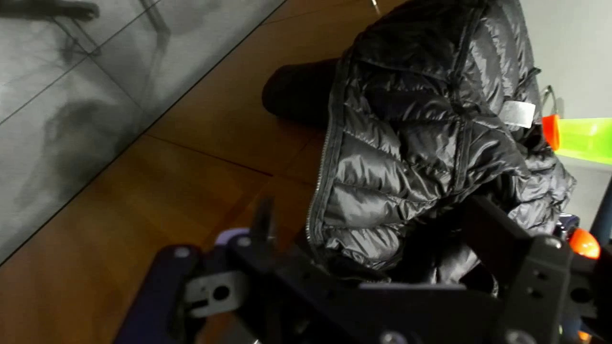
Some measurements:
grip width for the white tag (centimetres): 4.6
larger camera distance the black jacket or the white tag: white tag
